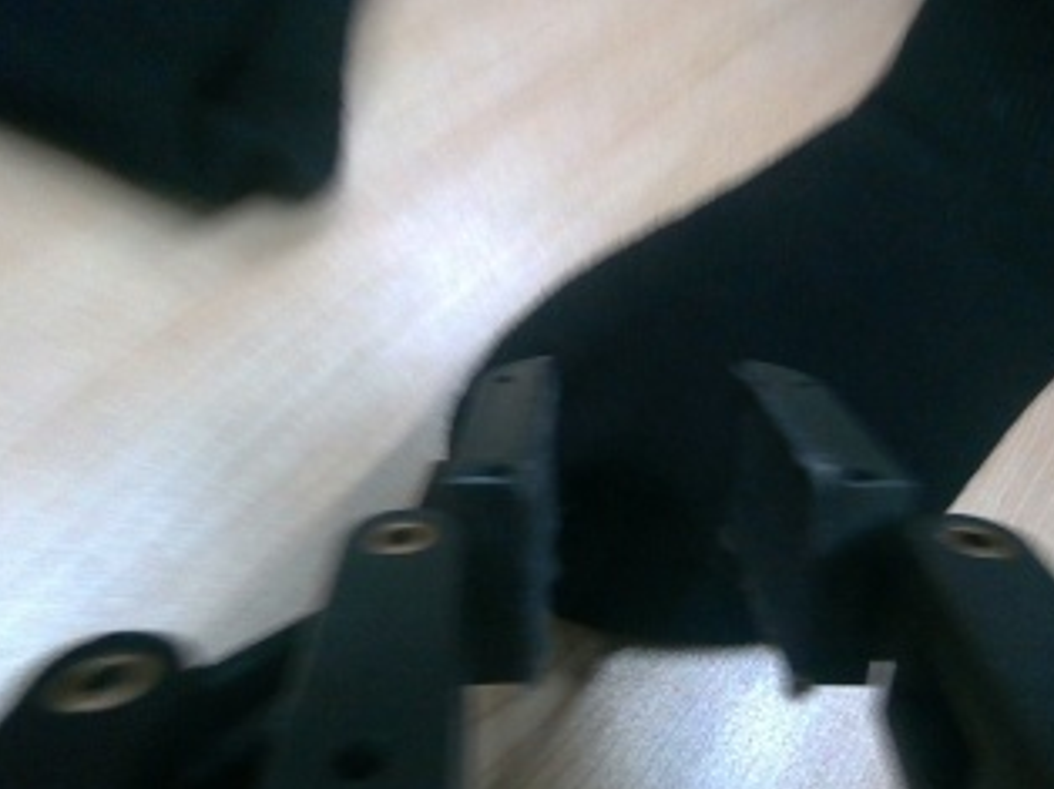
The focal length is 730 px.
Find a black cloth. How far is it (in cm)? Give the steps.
Pixel: (914, 263)
Endpoints: (746, 182), (970, 471)
Size in pixels = √((970 - 746)² + (471 - 182)²) = 366 px
True size ≈ 8.1 cm
Distance from the camera = focal length · true size / size in pixels = 730 · 8.1 / 366 = 16.2 cm
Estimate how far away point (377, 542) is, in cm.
7.0
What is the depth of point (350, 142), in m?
0.154
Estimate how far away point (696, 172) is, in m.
0.172
